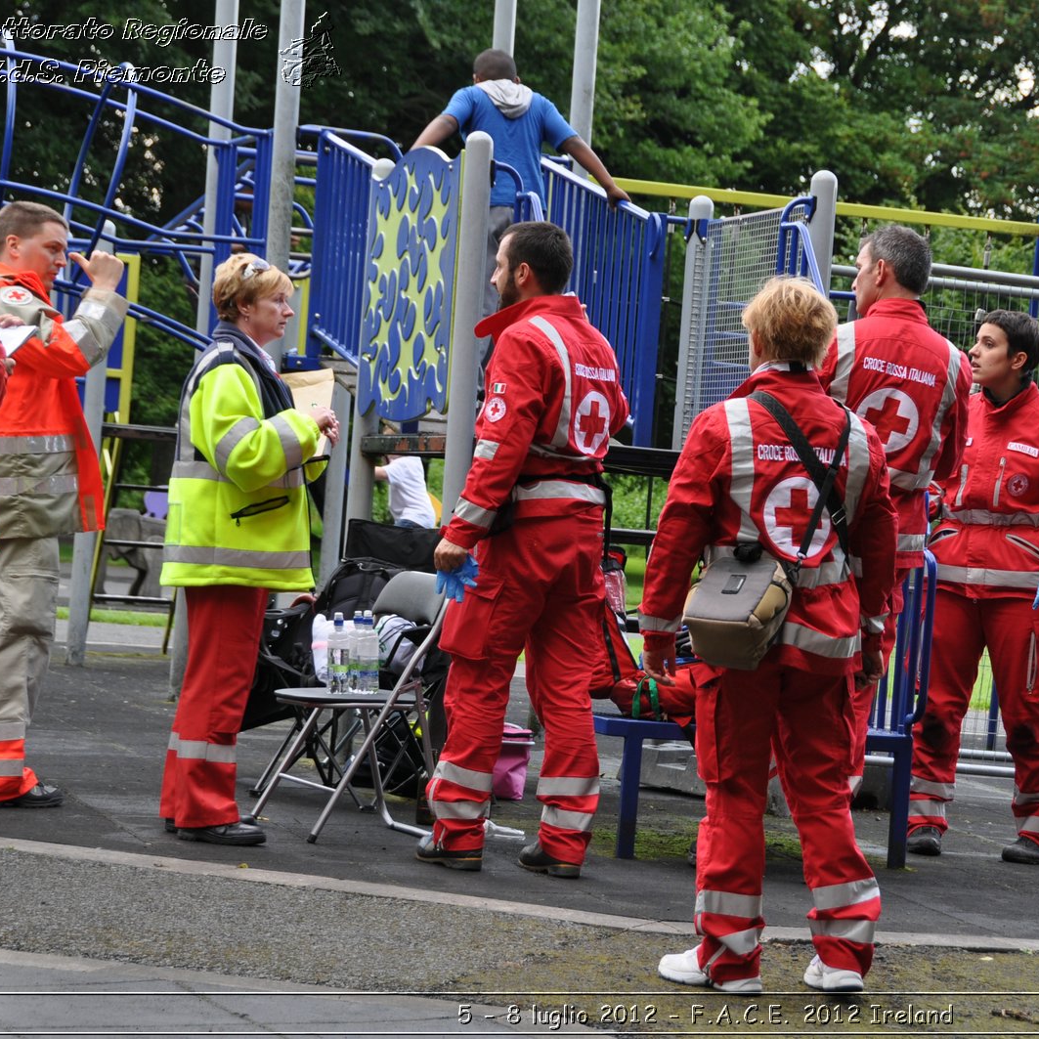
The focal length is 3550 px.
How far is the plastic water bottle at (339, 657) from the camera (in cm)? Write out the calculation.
Edges: (341, 613), (338, 693)
Real span ~ 33.4 cm
Span in the image = sqrt((341 - 338)**2 + (693 - 613)**2) = 80 px
Depth = focal length * real span / span in the image = 3550 * 33.4 / 80 = 1482.1 cm
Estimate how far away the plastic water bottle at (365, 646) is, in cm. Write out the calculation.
Edges: (366, 610), (368, 693)
Real span ~ 34.3 cm
Span in the image = sqrt((368 - 366)**2 + (693 - 610)**2) = 83 px
Depth = focal length * real span / span in the image = 3550 * 34.3 / 83 = 1467.0 cm
